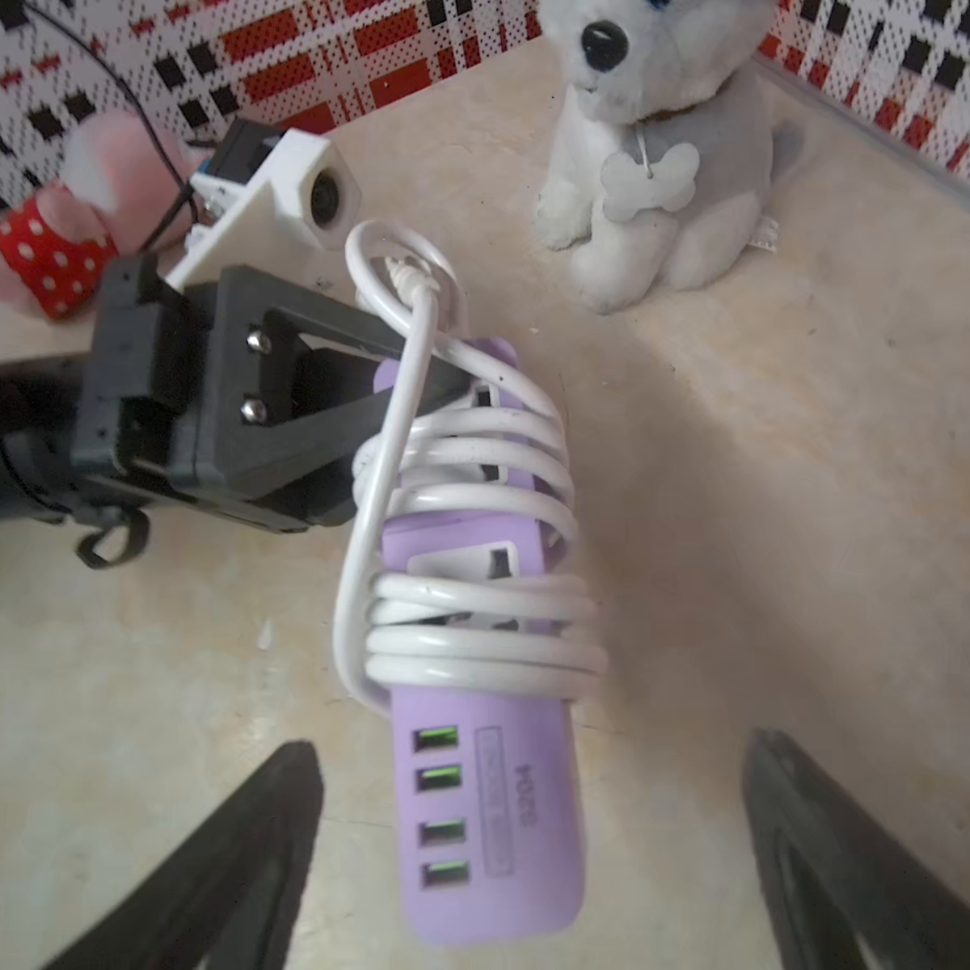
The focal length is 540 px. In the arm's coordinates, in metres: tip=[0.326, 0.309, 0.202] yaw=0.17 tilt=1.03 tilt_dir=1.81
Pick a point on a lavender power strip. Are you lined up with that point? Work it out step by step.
Lavender power strip: at (481, 749)
Spot straight below the gripper: (548, 803)
Offset right in the picture ~ -0.016 m
Offset up in the picture ~ 0.011 m
Picture right, in the arm's axes = (cos(yaw), sin(yaw)) = (cos(0.17), sin(0.17)) = (0.986, 0.169)
Picture up, in the arm's axes = (-sin(yaw), cos(yaw)) = (-0.169, 0.986)
Move = offset right * picture right + offset up * picture up = -0.016 * (0.986, 0.169) + 0.011 * (-0.169, 0.986) = (-0.018, 0.008) m
New position = tip + move = (0.326, 0.309) + (-0.018, 0.008) = (0.308, 0.317) m
Length of the move = sqrt((-0.018)**2 + 0.008**2) = 0.01970 m
Lined up (within 0.02 m)? 0.01970 < 0.02, so yes
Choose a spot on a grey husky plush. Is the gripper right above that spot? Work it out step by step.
Grey husky plush: at (664, 159)
Spot straight below the gripper: (548, 803)
Offset right in the picture ~ 0.064 m
Offset up in the picture ~ 0.286 m
Picture right, in the arm's axes = (cos(yaw), sin(yaw)) = (cos(0.17), sin(0.17)) = (0.986, 0.169)
Picture up, in the arm's axes = (-sin(yaw), cos(yaw)) = (-0.169, 0.986)
Move = offset right * picture right + offset up * picture up = 0.064 * (0.986, 0.169) + 0.286 * (-0.169, 0.986) = (0.015, 0.293) m
New position = tip + move = (0.326, 0.309) + (0.015, 0.293) = (0.341, 0.602) m
Length of the move = sqrt(0.015**2 + 0.293**2) = 0.293 m
Lined up (within 0.02 m)? 0.293 >= 0.02, so no
